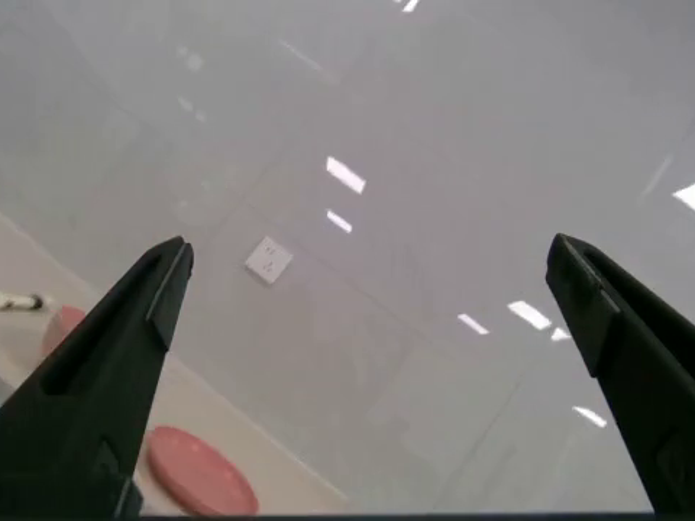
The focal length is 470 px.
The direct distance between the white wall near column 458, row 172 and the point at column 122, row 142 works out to 2.9 ft.
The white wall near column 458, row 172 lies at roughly 4.0 ft from the camera.
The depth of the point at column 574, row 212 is 3.9 ft.
